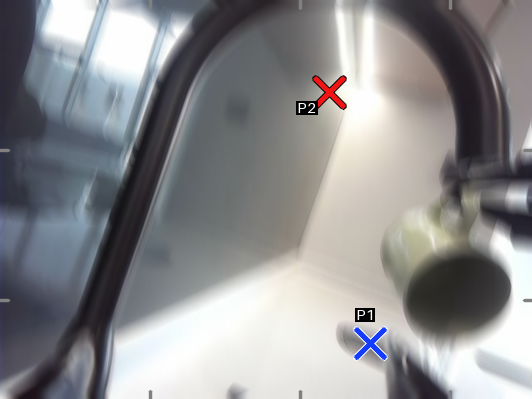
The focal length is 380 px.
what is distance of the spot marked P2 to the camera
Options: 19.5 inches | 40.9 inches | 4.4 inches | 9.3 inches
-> 40.9 inches
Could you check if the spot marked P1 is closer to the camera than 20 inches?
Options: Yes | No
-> No
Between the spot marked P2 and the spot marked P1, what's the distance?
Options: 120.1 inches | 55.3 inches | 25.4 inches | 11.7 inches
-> 25.4 inches
